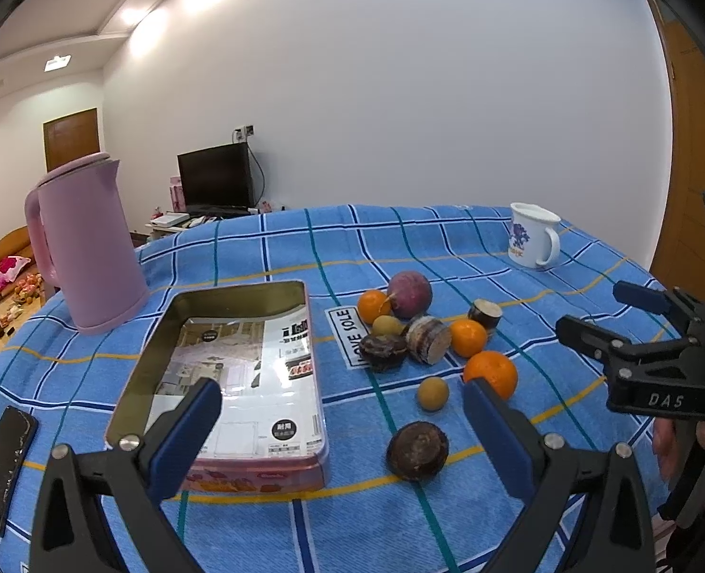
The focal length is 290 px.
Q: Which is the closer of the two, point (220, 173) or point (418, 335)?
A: point (418, 335)
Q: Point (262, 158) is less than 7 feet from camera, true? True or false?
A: true
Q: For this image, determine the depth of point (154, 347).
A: about 0.7 feet
